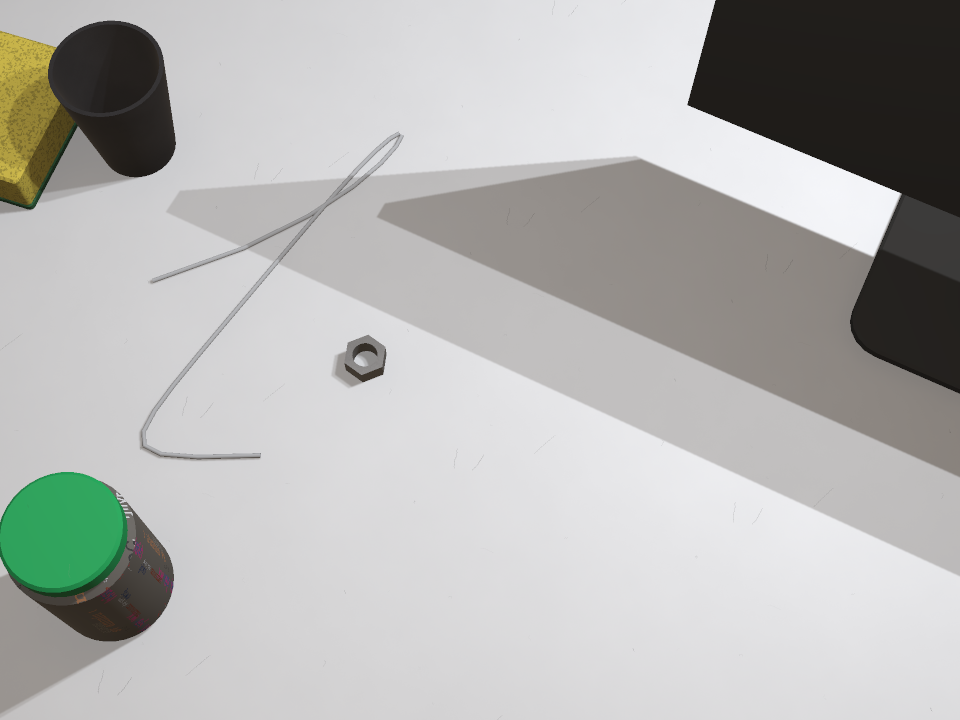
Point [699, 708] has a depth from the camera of 32.1 in.
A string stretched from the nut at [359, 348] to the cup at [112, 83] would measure 10.3 in.
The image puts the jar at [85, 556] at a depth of 28.2 in.
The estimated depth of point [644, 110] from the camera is 38.7 in.
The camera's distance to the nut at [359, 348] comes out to 35.4 in.
